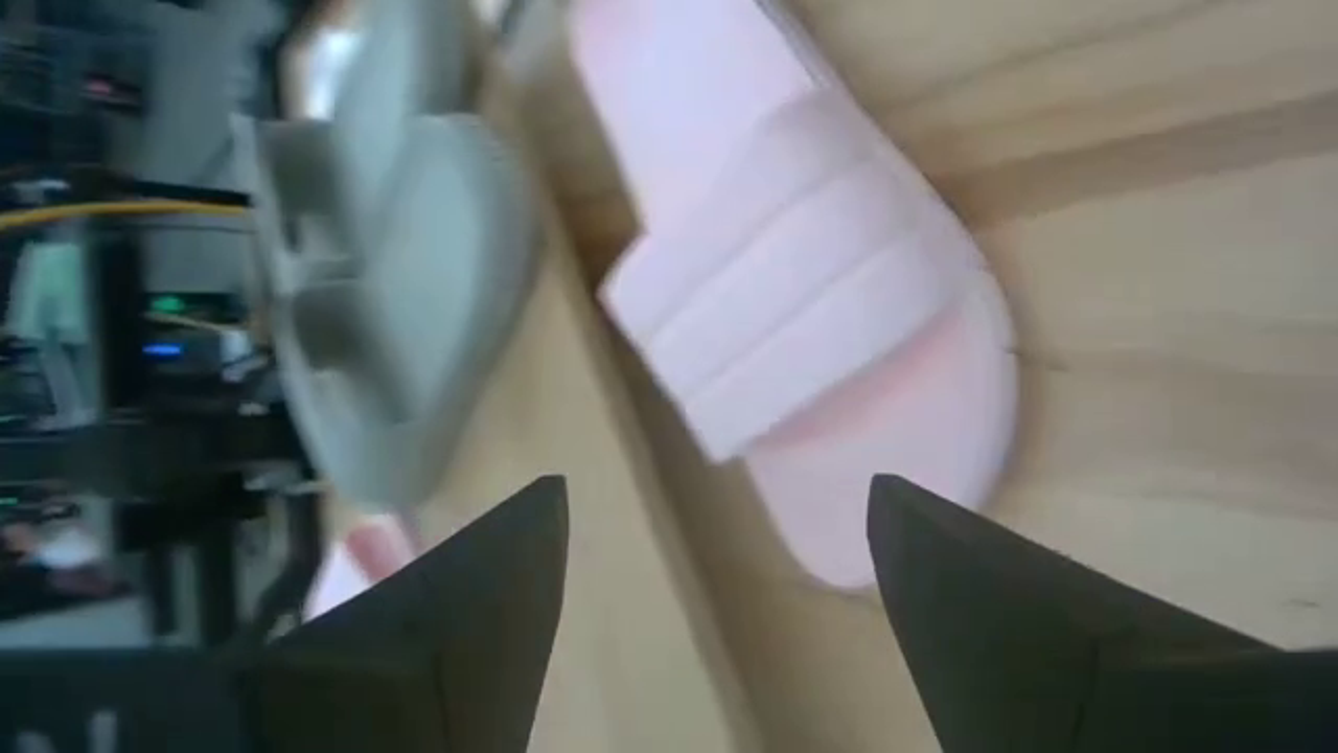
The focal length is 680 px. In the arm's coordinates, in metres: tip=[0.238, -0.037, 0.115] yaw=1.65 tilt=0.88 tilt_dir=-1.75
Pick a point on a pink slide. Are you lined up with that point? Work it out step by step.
Pink slide: pixel (801, 293)
Spot straight below the gripper: (1005, 411)
Gap right in the image ≈ -0.044 m
Gap up in the image ≈ 0.031 m
Image right, in the arm's axes = (cos(yaw), sin(yaw)) = (cos(1.65), sin(1.65)) = (-0.079, 0.997)
Image up, in the arm's axes = (-sin(yaw), cos(yaw)) = (-0.997, -0.079)
Move = gap right * image right + gap up * image up = -0.044 * (-0.079, 0.997) + 0.031 * (-0.997, -0.079) = (-0.027, -0.046) m
New position = tip + move = (0.238, -0.037) + (-0.027, -0.046) = (0.211, -0.083) m
Length of the move = sqrt((-0.027)^2 + (-0.046)^2) = 0.053 m
Lined up (within 0.02 m)? 0.053 >= 0.02, so no
